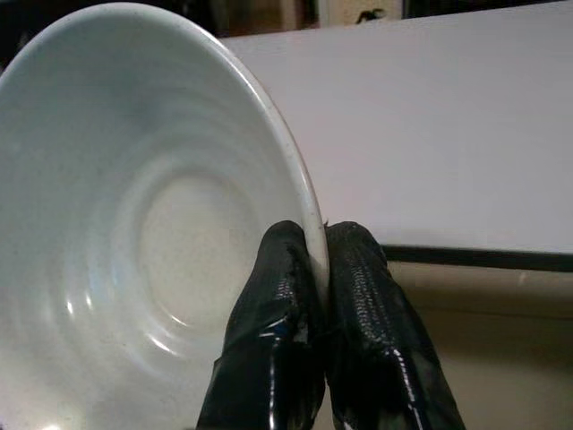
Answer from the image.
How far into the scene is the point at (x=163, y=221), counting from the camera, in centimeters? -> Close to 14.8 centimeters.
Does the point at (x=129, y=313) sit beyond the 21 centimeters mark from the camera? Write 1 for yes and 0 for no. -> 0
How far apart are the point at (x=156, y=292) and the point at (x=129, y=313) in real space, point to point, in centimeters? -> Roughly 1.6 centimeters in a straight line.
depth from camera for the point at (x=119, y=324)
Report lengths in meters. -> The point at (x=119, y=324) sits about 0.155 meters away.
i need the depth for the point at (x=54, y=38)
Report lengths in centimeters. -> About 11.2 centimeters from the camera.
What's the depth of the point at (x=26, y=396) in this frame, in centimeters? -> Estimated at 14.5 centimeters.
